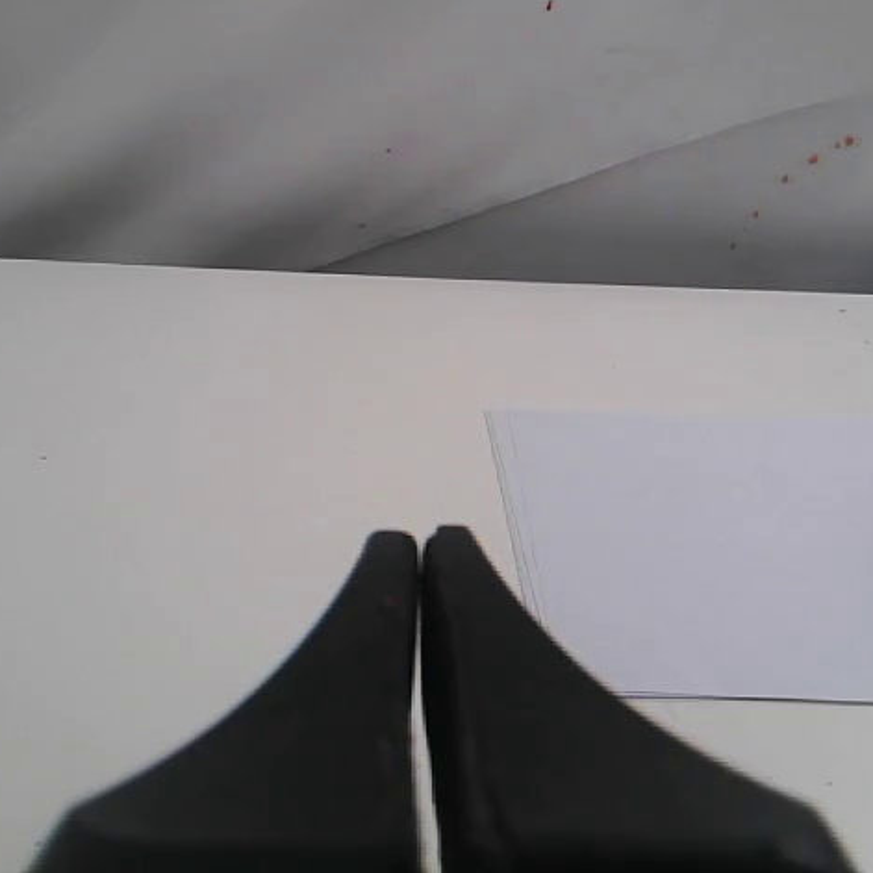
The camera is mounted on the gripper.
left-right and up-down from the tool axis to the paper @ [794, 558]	right by 18.2 cm / down by 16.2 cm
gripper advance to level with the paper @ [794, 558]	28.7 cm
